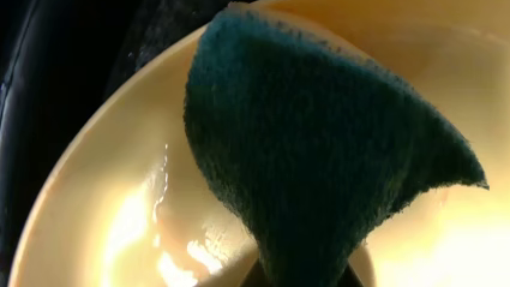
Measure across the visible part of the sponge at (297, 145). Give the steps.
Actual size ≈ 4.2 cm
Endpoints: (226, 206), (387, 71)
Size in pixels = √((387 − 226)² + (206 − 71)²) = 210 px
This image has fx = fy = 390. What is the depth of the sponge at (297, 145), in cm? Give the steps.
Depth = focal length × actual size / size in pixels = 390 × 4.2 / 210 = 7.8 cm
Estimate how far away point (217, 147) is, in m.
0.076
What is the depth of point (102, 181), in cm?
9.4
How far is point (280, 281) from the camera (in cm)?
7.7
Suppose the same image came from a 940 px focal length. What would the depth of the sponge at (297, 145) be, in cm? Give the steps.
Depth = focal length × actual size / size in pixels = 940 × 4.2 / 210 = 18.8 cm
